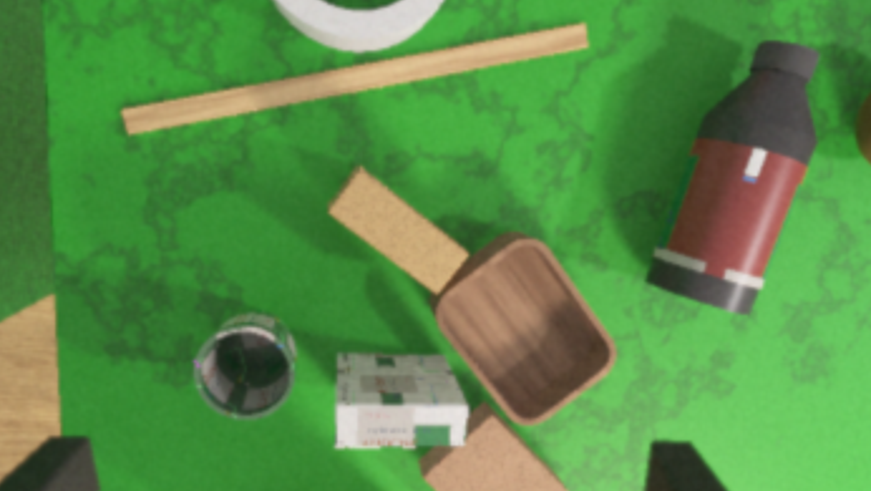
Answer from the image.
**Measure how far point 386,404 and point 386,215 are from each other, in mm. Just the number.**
89

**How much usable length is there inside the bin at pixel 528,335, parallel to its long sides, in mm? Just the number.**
86

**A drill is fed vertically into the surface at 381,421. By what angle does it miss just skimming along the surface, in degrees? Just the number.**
90

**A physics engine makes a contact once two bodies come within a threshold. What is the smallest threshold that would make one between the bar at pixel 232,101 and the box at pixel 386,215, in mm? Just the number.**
36

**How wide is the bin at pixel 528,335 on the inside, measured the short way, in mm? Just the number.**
64

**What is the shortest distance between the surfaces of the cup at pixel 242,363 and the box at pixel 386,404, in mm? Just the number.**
20

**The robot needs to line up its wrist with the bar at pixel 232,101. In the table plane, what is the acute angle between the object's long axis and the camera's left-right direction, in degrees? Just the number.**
11

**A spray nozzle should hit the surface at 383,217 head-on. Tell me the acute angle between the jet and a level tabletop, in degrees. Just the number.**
90

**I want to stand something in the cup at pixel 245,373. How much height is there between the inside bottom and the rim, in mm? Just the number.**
51

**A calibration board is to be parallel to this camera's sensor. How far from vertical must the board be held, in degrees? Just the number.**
79

